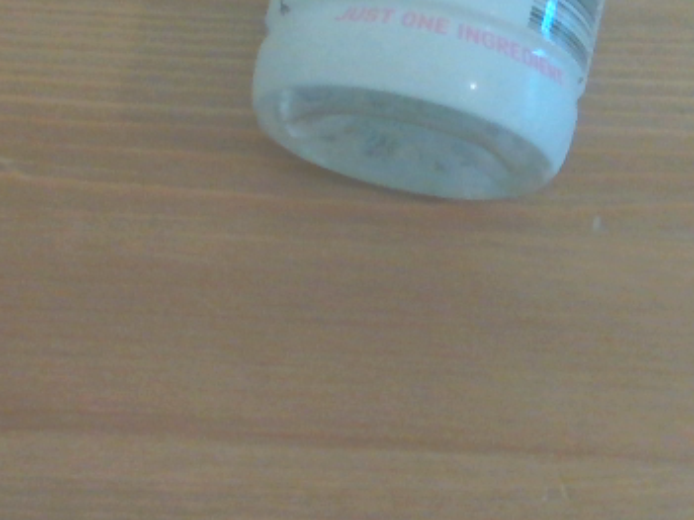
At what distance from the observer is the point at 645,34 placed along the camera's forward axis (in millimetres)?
260

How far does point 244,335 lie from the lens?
249 mm

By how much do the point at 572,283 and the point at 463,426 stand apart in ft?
0.123

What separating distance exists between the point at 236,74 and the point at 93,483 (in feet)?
0.300

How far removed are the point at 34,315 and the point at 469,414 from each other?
0.093 metres

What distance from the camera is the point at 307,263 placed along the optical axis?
251mm

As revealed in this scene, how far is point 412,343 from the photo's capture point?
249 millimetres

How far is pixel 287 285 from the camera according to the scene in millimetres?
250

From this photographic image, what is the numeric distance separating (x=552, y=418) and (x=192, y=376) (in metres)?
0.075

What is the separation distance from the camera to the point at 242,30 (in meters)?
0.260

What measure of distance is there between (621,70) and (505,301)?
2.23 inches

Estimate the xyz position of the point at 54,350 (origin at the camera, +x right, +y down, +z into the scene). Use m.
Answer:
(-0.061, 0.019, 0.248)

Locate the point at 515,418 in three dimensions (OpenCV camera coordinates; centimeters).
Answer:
(3.4, 3.3, 24.6)

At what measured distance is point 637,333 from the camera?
9.82 inches

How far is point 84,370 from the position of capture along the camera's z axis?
0.247 m

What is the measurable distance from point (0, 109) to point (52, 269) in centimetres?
3.7

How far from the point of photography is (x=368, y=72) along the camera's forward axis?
0.206 metres

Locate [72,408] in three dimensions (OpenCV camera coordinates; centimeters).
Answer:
(-5.7, 3.1, 24.6)
